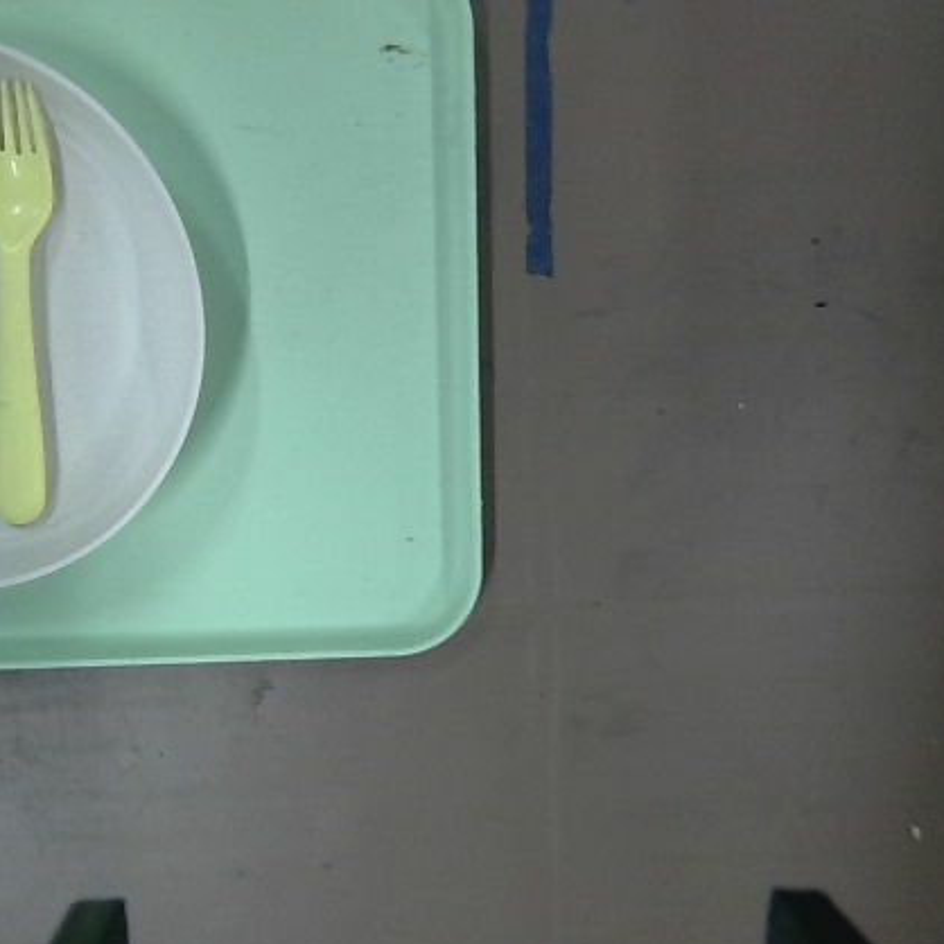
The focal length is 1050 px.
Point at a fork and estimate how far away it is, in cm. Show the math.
Pixel: (14, 129)
Edges: (19, 82), (19, 525)
Apparent span = 525 - 82 = 443 px
Real span ≈ 16.1 cm
Depth = focal length * real span / apparent span = 1050 * 16.1 / 443 = 38.2 cm
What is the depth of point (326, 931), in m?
0.456
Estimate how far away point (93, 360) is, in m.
0.403
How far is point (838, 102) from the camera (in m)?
0.388
